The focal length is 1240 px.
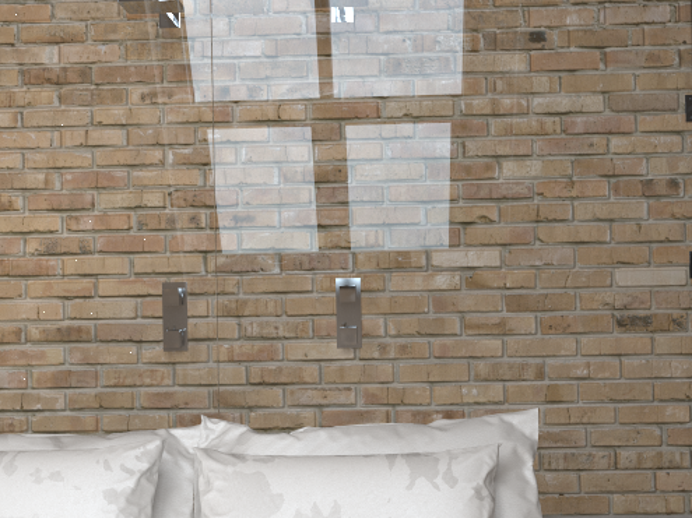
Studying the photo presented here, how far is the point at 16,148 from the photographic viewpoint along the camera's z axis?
3.41 metres

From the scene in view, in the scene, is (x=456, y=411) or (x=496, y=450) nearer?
(x=496, y=450)

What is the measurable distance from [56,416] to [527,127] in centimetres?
151

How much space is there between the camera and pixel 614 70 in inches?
132

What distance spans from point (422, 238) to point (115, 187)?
2.81ft

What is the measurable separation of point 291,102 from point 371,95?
0.72 ft

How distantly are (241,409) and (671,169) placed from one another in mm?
1332

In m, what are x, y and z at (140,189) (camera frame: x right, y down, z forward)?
(-0.57, -0.19, 3.40)

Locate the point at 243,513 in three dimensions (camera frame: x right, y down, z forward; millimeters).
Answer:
(-231, 575, 2797)

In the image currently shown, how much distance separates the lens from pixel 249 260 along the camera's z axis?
338 cm

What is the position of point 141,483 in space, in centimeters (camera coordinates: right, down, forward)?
(-48, 52, 288)

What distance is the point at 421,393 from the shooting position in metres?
3.36

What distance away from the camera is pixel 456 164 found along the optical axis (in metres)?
3.37

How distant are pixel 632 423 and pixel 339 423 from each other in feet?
2.58

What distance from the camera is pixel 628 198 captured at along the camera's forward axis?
3.36 meters

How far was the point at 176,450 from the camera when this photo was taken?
10.4 feet

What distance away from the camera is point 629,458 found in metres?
3.34

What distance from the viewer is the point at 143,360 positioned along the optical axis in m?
3.39

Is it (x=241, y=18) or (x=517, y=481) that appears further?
(x=241, y=18)

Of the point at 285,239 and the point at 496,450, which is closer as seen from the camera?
the point at 496,450

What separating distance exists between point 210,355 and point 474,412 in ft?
2.41
